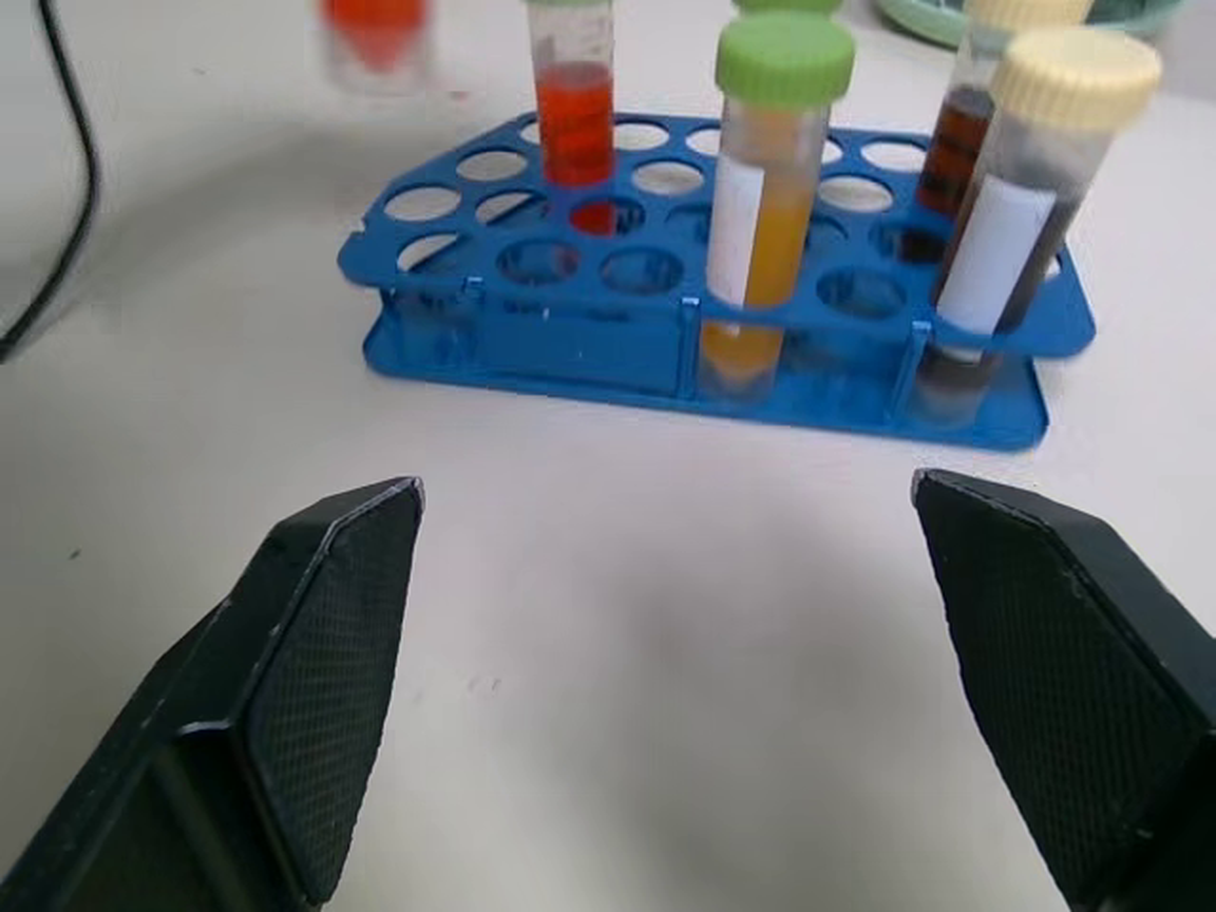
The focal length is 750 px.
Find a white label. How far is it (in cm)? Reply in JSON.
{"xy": [1011, 213], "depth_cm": 19.4}
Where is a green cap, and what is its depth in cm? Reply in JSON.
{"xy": [783, 57], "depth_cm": 17.6}
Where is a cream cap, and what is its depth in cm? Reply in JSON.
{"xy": [1087, 80], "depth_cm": 16.9}
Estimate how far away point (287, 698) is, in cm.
6.2
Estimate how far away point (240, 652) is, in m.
0.061
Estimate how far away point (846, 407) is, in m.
0.250
